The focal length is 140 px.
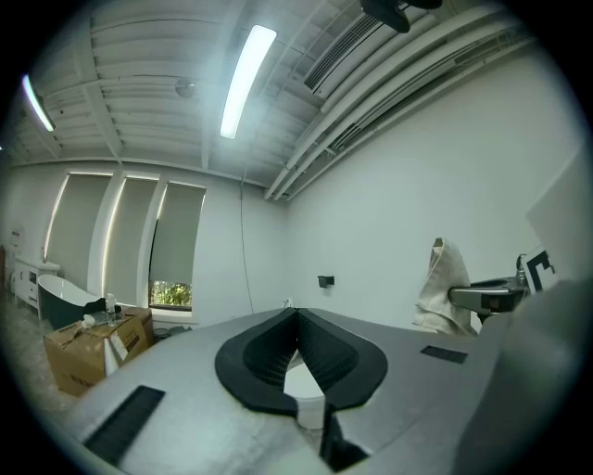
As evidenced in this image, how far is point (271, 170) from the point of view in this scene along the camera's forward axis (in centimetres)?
244.8

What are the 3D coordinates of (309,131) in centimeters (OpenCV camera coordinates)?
(17.4, -136.1, 156.0)

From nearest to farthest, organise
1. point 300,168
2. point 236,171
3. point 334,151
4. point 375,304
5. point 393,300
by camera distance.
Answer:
point 393,300 → point 375,304 → point 334,151 → point 300,168 → point 236,171

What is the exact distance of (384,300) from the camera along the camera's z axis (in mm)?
1018

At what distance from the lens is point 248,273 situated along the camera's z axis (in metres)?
2.27

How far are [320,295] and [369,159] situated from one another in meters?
1.74

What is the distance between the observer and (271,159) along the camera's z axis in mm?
2181

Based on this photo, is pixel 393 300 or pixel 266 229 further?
pixel 266 229

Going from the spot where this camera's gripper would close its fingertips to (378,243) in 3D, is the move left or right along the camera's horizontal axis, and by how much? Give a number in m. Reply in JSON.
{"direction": "right", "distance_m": 0.745}

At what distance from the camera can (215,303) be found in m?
1.90

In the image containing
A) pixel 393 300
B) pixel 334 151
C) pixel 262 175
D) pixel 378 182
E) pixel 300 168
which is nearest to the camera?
pixel 393 300

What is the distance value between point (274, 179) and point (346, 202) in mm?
1655

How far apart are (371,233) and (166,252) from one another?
112.41 inches

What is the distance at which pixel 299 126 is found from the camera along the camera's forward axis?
5.224 ft

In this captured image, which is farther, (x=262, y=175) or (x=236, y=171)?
(x=262, y=175)

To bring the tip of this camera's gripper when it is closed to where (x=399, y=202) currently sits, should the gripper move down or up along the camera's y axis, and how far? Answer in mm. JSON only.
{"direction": "up", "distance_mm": 340}

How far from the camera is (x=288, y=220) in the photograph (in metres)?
2.77

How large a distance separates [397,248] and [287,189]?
7.617 ft

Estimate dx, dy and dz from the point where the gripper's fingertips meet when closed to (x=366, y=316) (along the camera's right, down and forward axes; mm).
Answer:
(661, 709, 1021)

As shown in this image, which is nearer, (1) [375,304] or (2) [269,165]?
(1) [375,304]

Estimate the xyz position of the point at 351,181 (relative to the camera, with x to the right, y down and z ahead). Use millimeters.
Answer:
(656, -643, 1513)

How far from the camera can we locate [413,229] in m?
0.90

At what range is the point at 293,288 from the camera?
2.31 metres

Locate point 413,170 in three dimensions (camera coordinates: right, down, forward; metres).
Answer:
(0.991, -0.554, 0.902)

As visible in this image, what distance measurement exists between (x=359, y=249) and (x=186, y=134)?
2.77 m

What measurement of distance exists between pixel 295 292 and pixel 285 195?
73.80 inches

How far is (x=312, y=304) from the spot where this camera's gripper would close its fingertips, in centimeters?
194.2
